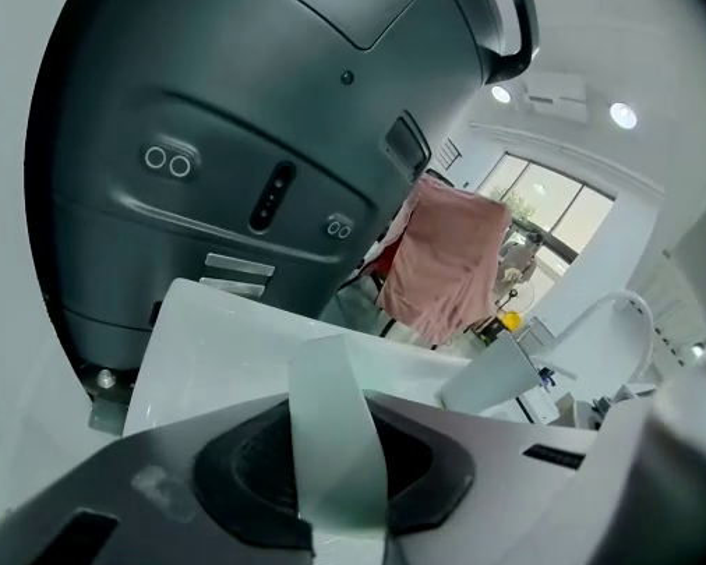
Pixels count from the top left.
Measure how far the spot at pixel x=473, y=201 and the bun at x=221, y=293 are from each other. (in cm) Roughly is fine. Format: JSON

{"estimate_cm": null}

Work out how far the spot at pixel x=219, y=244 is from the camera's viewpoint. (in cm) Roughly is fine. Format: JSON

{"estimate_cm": 22}

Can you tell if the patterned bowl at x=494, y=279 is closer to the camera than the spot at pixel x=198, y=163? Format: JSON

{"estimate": null}

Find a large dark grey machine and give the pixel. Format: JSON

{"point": [278, 168]}

